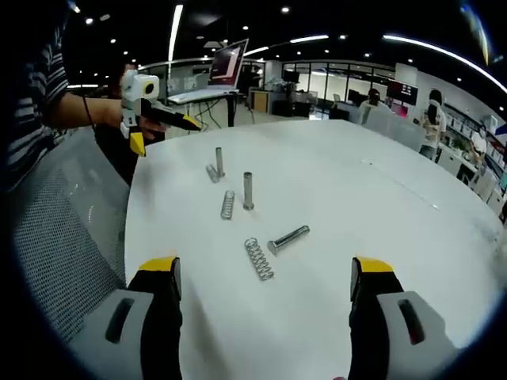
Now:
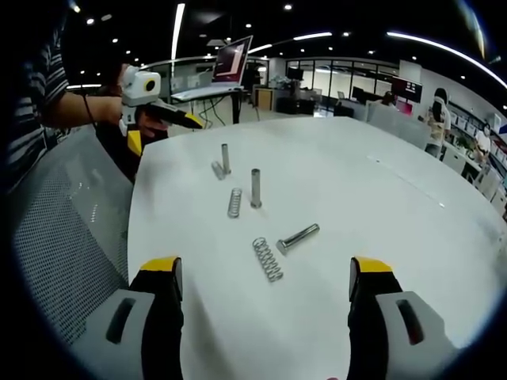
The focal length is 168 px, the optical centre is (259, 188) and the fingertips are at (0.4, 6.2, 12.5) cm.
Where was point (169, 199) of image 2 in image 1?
[165, 201]
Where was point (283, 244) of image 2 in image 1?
[273, 244]
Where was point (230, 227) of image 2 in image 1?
[224, 228]
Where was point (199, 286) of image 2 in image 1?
[196, 285]
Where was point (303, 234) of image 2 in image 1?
[293, 236]
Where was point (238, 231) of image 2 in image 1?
[231, 232]
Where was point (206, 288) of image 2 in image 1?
[203, 287]
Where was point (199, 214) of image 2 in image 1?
[193, 216]
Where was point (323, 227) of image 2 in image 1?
[313, 229]
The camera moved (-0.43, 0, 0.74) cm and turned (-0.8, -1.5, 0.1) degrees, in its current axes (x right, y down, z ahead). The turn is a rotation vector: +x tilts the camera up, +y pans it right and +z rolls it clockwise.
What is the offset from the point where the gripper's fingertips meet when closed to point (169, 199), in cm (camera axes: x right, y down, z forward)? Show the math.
In image 1: (165, 201)
Lens distortion: too large to triangulate
Depth ≈ 25.5 cm
Right of the camera ≈ -15.1 cm
Down from the camera ≈ 1.9 cm
Offset = (right, down, depth) - fingertips = (-15.1, 1.9, 25.5) - (0.4, 6.2, 12.5) = (-15.5, -4.3, 13.0) cm
Would closing now pinch that exact spot? no
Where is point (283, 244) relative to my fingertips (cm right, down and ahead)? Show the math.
In image 1: (273, 244)
Lens distortion: small
With the camera's turn undone = (273, 244) rotated by (0.8, 1.5, -0.1) degrees = (277, 242)
Disparity in x = 277 - 283 = -6 px, too small to triangulate
Depth ≈ 18.0 cm
Right of the camera ≈ 2.7 cm
Down from the camera ≈ 6.2 cm
Offset = (right, down, depth) - fingertips = (2.7, 6.2, 18.0) - (0.4, 6.2, 12.5) = (2.3, 0.0, 5.5) cm
Would closing now pinch that exact spot? no
